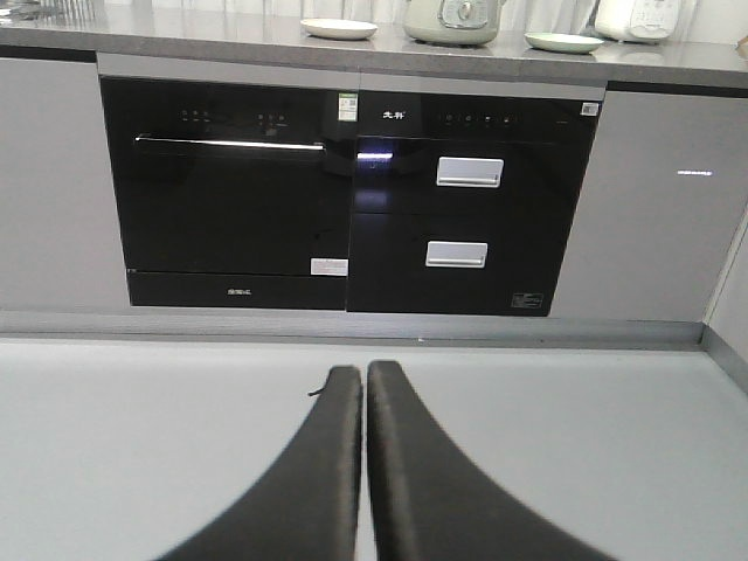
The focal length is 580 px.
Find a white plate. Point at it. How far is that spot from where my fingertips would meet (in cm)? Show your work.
Where the fingertips would meet: at (361, 400), depth ≈ 12.0 cm
White plate: at (556, 43), depth ≈ 141.9 cm
Ahead = object depth - fingertip depth = 141.9 - 12.0 = 129.9 cm
Right of the fingertips ≈ 47.7 cm
Down from the fingertips ≈ -54.7 cm
Total distance = sqrt(ahead^2 + right^2 + down^2) = sqrt(129.9^2 + 47.7^2 + (-54.7)^2) = 148.8 cm
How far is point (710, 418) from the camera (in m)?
1.473
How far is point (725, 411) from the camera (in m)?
1.501
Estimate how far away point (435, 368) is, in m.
1.601
